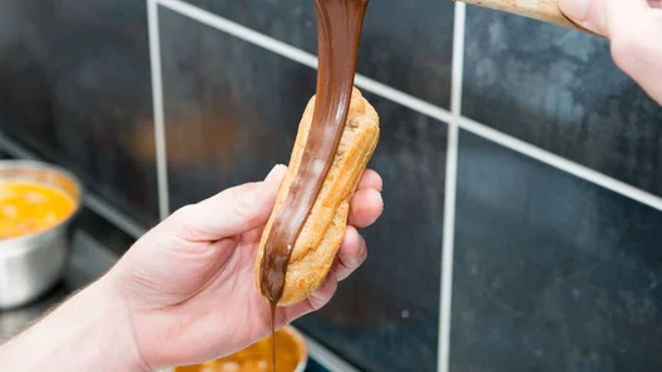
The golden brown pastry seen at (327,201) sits 98 centimeters from the camera.
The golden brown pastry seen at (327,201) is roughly 4 centimeters across.
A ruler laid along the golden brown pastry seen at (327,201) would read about 14 centimeters.
